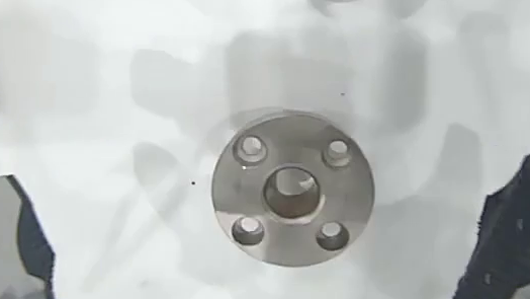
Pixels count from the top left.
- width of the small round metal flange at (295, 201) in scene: 6.0 cm
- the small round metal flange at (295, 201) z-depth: 18.1 cm
